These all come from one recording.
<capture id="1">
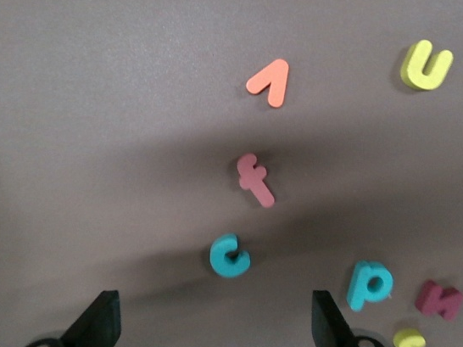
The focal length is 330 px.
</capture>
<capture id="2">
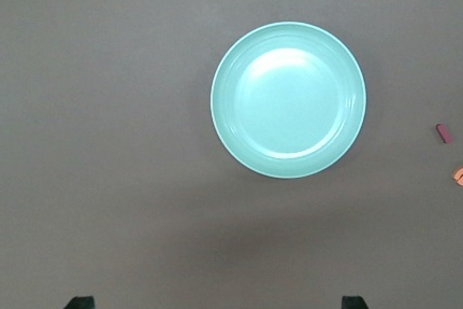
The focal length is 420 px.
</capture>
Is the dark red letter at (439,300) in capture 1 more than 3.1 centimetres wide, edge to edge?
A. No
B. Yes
A. No
